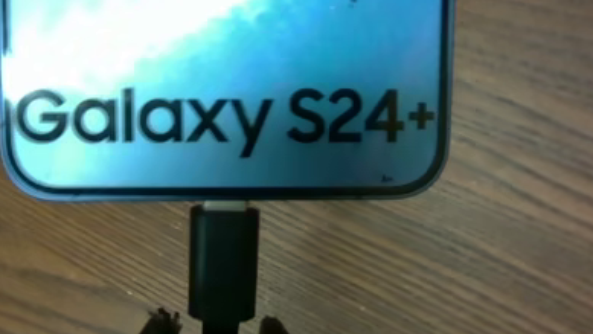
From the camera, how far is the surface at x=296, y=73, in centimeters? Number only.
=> 7.9
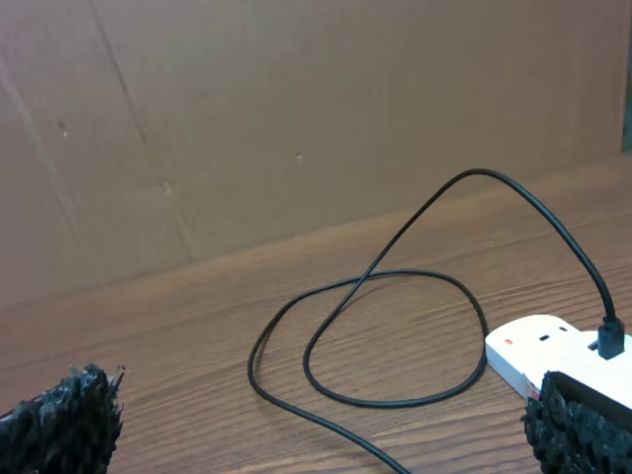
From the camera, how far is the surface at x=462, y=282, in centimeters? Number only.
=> 43.9
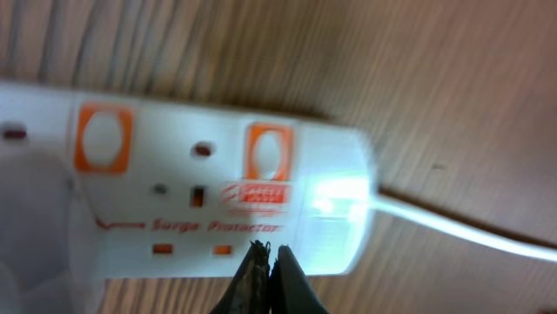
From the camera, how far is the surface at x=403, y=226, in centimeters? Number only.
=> 17.2
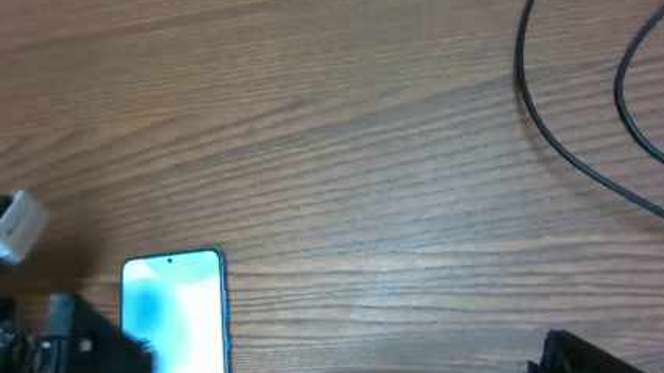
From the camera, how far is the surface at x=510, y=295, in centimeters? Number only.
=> 32.7
